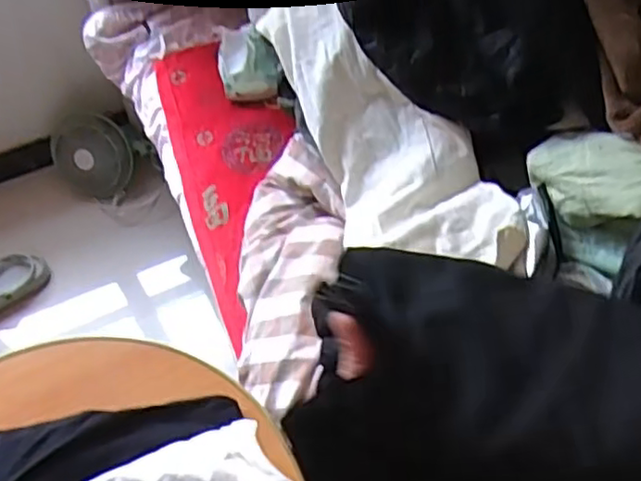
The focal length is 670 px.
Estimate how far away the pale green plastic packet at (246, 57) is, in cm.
122.8
